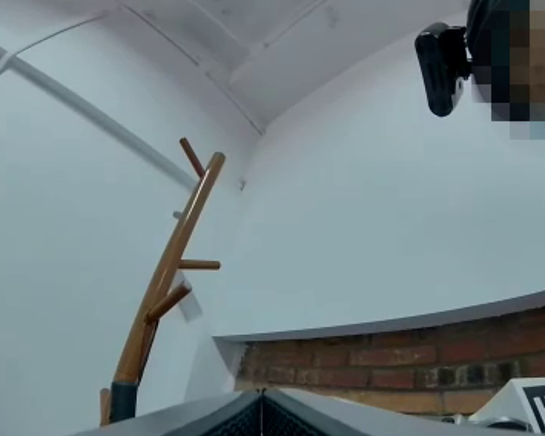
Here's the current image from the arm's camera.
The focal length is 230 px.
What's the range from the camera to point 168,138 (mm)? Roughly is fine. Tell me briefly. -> Around 1155 mm.
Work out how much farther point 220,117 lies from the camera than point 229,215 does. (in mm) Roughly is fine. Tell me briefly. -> Roughly 385 mm farther from the camera.
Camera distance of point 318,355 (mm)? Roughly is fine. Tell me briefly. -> Approximately 608 mm.
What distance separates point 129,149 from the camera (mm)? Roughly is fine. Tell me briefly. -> Depth: 1014 mm.
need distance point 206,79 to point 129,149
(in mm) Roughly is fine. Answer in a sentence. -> I'd say 923 mm.
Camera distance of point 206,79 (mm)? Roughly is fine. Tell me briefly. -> 1611 mm from the camera.
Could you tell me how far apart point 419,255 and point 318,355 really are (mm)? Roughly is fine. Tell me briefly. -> Roughly 405 mm in a straight line.
